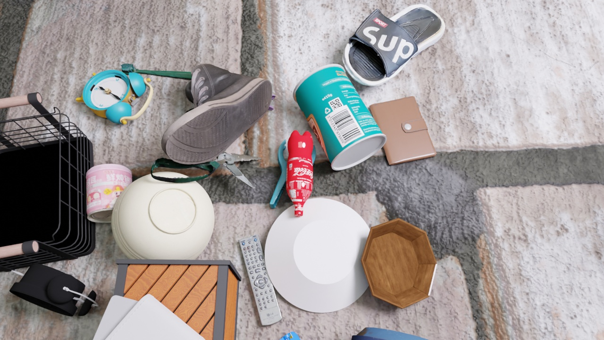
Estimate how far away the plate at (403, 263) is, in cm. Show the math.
Opposite edges: (399, 218), (399, 308)
True size across the view ≈ 13.4 cm
Size in the image = 308 - 218 = 90 px
Focal length ≈ 430 px
Distance from the camera = focal length × true size / size in the image = 430 × 13.4 / 90 = 64.0 cm
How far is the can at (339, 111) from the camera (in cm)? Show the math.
Opposite edges: (310, 74), (364, 160)
True size across the view ≈ 16.8 cm
Size in the image = √((364 - 310)² + (160 - 74)²) = 102 px
Distance from the camera = focal length × true size / size in the image = 430 × 16.8 / 102 = 70.8 cm
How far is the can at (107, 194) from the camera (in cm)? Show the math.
Opposite edges: (108, 163), (108, 223)
True size across the view ≈ 9.3 cm
Size in the image = 223 - 163 = 60 px
Distance from the camera = focal length × true size / size in the image = 430 × 9.3 / 60 = 66.7 cm
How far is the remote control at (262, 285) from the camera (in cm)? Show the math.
Opposite edges: (248, 236), (272, 324)
True size across the view ≈ 13.8 cm
Size in the image = √((272 - 248)² + (324 - 236)²) = 91 px
Distance from the camera = focal length × true size / size in the image = 430 × 13.8 / 91 = 65.2 cm
